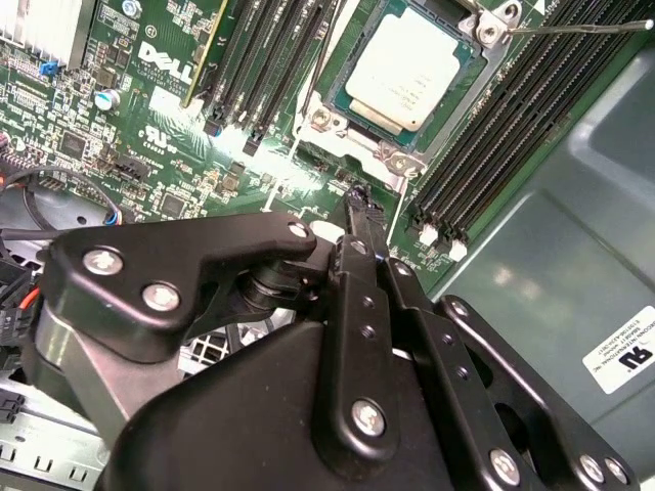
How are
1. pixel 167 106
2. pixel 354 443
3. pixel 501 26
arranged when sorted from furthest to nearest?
1. pixel 167 106
2. pixel 501 26
3. pixel 354 443

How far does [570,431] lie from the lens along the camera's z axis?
0.089 m

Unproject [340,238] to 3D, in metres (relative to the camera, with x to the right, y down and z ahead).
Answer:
(0.004, -0.001, 0.127)

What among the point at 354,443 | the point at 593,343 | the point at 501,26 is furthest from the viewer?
the point at 501,26

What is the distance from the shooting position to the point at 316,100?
19.7cm

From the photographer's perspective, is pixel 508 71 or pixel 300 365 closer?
pixel 300 365

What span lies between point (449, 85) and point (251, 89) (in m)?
0.095

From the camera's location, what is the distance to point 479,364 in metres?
0.108

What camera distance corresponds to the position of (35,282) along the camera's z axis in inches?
8.02

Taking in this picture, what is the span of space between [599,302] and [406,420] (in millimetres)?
118

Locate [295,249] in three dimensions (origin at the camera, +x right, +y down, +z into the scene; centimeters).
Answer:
(-0.8, 0.2, 10.8)

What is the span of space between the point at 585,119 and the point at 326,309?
185mm

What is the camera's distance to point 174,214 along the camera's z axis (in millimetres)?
233

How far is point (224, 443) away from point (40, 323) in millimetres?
41

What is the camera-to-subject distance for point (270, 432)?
60 millimetres

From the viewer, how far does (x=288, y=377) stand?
71mm

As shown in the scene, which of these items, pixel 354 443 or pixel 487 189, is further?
pixel 487 189

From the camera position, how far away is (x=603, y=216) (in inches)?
6.60

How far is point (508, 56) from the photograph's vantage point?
189 mm

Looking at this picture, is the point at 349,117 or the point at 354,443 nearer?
the point at 354,443

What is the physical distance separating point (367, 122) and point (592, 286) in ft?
0.399

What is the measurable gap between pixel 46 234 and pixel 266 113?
13.7cm

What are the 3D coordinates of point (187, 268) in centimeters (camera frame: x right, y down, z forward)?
(-2.7, 0.5, 7.9)
